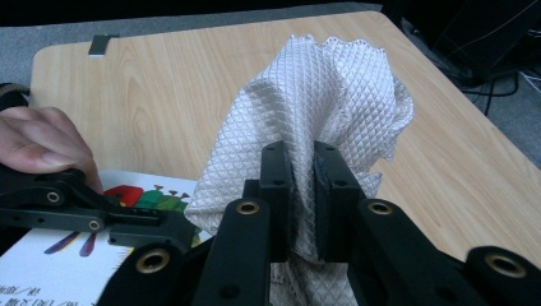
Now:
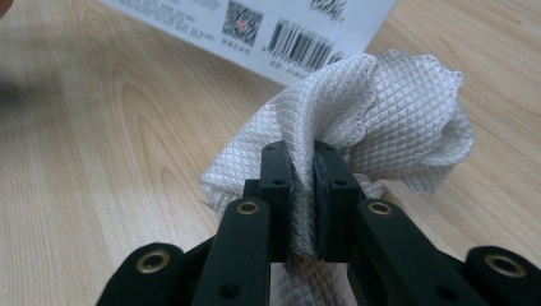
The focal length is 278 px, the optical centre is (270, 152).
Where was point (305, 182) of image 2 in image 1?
moved
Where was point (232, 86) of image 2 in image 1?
hidden
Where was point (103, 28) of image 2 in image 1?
[147, 132]
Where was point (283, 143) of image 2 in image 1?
moved
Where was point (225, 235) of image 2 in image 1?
on the gripper
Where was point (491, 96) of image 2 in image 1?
hidden
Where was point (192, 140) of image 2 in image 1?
hidden
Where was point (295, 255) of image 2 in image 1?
on the gripper
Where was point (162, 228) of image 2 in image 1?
out of view
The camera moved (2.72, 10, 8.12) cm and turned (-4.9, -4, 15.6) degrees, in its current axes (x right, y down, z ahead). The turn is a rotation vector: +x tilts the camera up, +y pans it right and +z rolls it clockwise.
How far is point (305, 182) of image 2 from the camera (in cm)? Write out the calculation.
Match in image 1: it moved, so can't triangulate
Estimated depth ≈ 9.1 cm
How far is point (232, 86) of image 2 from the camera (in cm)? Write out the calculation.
Match in image 1: hidden, so can't triangulate
Estimated depth ≈ 20.7 cm
